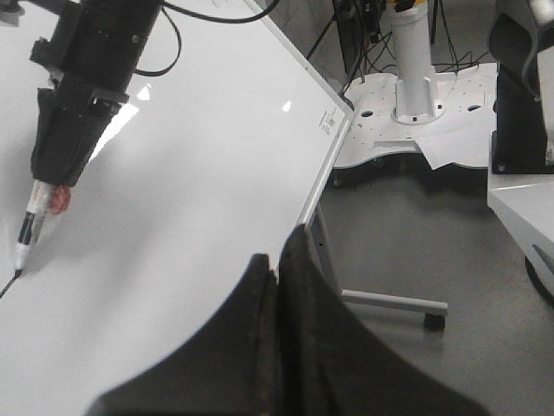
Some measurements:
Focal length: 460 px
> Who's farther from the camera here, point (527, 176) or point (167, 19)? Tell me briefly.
The farther one is point (167, 19).
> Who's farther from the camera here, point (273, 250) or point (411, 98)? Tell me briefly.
The farther one is point (411, 98).
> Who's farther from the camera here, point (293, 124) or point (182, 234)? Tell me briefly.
The farther one is point (293, 124).
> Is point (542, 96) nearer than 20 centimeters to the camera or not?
no
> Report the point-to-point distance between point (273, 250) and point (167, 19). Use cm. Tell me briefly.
Estimated: 32.3 centimeters.
